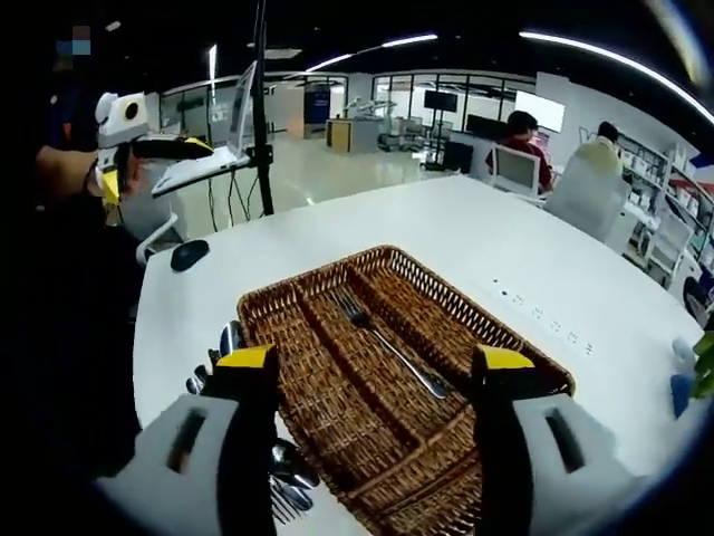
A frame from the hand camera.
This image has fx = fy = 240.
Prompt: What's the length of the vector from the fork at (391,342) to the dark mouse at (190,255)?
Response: 17.0 inches

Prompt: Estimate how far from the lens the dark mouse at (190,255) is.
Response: 15.5 inches

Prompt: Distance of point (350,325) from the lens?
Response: 11.9 inches

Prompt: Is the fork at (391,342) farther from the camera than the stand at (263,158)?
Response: No

